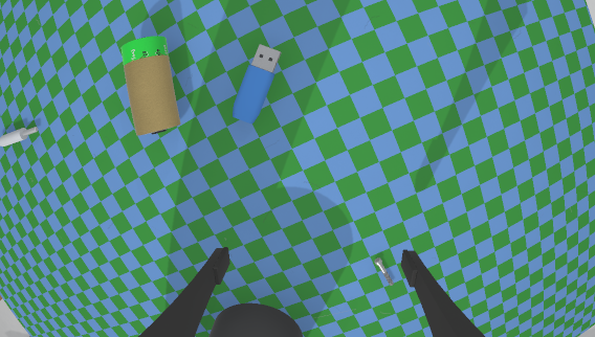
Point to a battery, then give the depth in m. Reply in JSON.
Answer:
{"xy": [150, 85], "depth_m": 0.146}

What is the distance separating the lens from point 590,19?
137 mm

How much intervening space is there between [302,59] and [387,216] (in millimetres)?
103

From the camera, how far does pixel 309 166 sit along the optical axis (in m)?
0.178

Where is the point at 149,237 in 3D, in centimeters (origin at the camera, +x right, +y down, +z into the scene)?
(-10.1, 4.6, 19.6)

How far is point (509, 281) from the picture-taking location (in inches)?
7.55

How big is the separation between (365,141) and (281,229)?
2.84 inches

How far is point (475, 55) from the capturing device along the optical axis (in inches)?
6.10

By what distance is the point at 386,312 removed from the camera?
7.95 inches

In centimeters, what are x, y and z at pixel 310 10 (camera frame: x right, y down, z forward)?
(0.6, -8.5, 15.5)

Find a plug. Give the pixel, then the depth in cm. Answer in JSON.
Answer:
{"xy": [256, 85], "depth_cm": 16.0}

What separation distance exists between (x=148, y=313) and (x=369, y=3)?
0.871 ft

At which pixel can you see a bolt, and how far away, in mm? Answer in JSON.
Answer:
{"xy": [383, 270], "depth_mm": 188}

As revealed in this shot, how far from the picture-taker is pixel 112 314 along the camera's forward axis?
220mm

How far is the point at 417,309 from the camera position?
0.200 meters

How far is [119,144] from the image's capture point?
0.180 meters

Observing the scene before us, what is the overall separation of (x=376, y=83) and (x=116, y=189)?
0.176m
